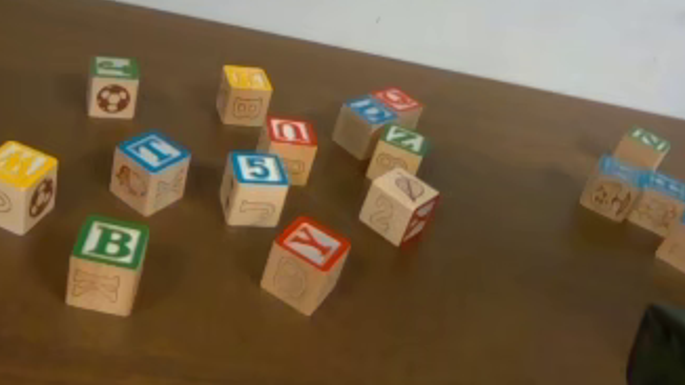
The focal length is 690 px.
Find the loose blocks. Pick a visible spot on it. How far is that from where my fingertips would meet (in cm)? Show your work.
Where the fingertips would meet: pixel (244, 359), depth ≈ 9.5 cm
Loose blocks: pixel (127, 188), depth ≈ 37.5 cm
Ahead = object depth - fingertip depth = 37.5 - 9.5 = 28.0 cm
Right of the fingertips ≈ -6.7 cm
Down from the fingertips ≈ 0.5 cm
Straight-line distance = √(ahead² + right² + down²) = √(28.0² + (-6.7)² + 0.5²) = 28.8 cm
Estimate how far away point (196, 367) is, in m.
0.298
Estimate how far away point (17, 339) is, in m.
0.290
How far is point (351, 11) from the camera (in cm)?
62.0
